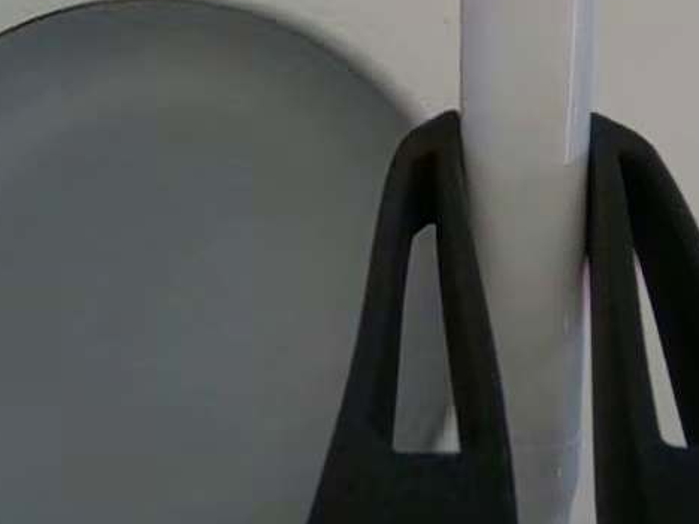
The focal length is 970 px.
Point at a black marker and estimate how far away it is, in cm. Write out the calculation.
Pixel: (527, 17)
Endpoints: (462, 124), (589, 126)
Size in the image = √((589 - 462)² + (126 - 124)²) = 127 px
Real size ≈ 1.5 cm
Distance from the camera = focal length × real size / size in the image = 970 × 1.5 / 127 = 11.5 cm
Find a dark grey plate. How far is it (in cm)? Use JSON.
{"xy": [85, 312], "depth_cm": 33.9}
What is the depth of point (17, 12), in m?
0.389
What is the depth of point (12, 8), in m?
0.390
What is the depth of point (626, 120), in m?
0.382
